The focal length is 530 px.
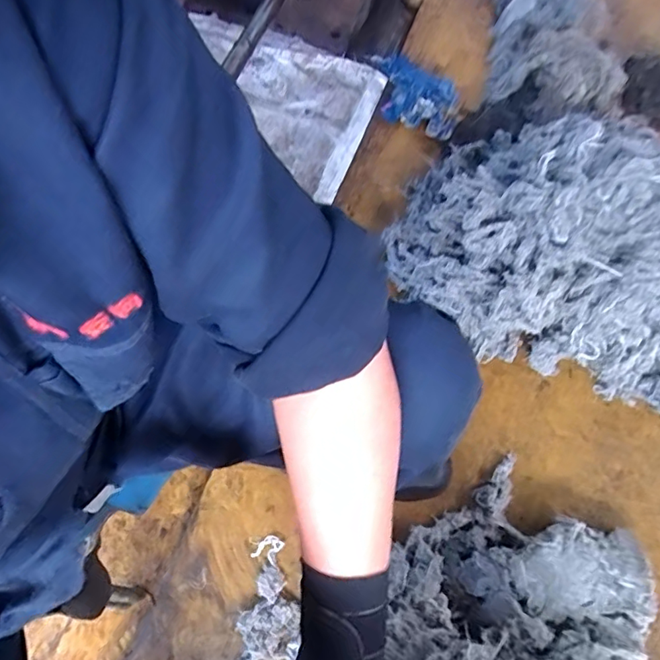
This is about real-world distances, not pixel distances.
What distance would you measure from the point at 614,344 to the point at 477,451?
265mm

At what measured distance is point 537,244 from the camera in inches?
31.26

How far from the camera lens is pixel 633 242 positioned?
0.78 metres

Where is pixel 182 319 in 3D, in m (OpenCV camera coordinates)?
(-0.083, -0.006, 0.295)

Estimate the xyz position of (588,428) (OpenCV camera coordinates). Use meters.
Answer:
(0.411, 0.158, 0.839)

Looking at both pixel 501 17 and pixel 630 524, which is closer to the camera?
pixel 630 524

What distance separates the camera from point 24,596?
0.38 m

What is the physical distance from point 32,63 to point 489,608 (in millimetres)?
765

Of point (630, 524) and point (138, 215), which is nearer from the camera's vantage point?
point (138, 215)

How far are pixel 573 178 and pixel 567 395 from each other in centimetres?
34.2

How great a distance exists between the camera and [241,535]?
774 millimetres

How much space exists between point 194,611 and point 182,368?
19.99 inches

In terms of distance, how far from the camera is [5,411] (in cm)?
24.7

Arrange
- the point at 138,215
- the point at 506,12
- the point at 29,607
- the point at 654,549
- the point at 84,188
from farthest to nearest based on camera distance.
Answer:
the point at 506,12 → the point at 654,549 → the point at 29,607 → the point at 138,215 → the point at 84,188

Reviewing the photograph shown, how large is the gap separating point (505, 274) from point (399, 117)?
45.7 cm

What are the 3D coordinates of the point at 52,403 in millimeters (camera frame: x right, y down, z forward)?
(-145, 39, 273)

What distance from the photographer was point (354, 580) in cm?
32.8

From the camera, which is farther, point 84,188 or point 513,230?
point 513,230

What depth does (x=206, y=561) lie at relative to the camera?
2.496 ft

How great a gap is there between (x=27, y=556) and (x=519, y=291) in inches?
26.84

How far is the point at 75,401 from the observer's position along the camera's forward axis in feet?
0.95

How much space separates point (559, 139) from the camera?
856 millimetres

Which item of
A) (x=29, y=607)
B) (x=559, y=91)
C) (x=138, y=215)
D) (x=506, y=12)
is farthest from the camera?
(x=506, y=12)
